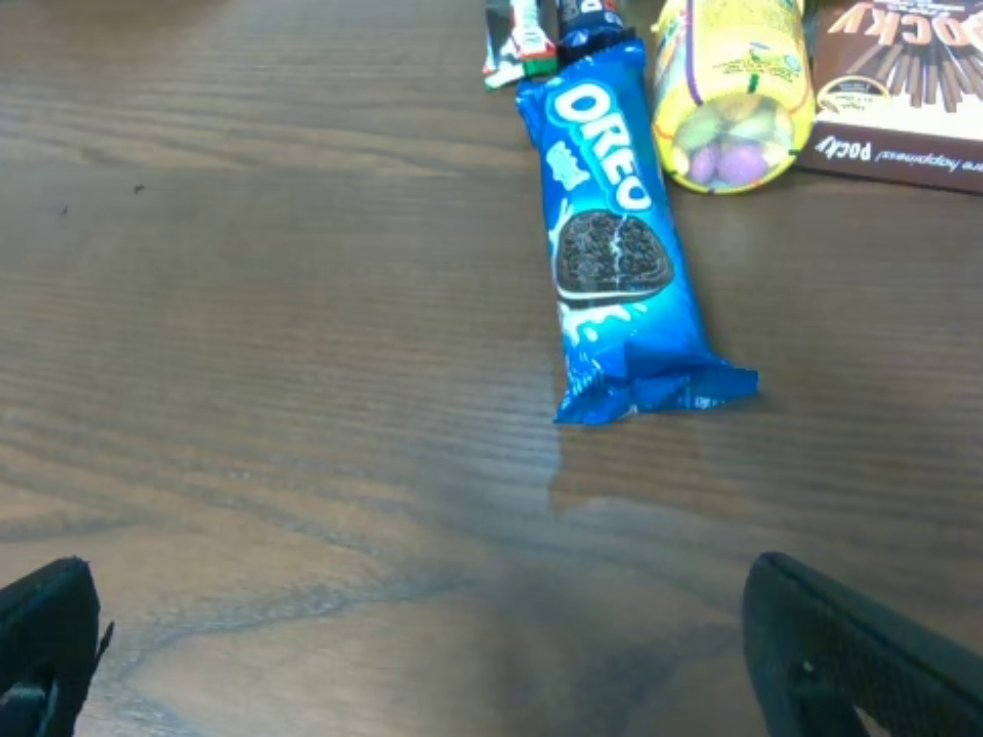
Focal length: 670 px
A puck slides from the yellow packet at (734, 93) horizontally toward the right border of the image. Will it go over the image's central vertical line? no
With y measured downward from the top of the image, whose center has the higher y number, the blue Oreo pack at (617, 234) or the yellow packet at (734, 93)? the blue Oreo pack
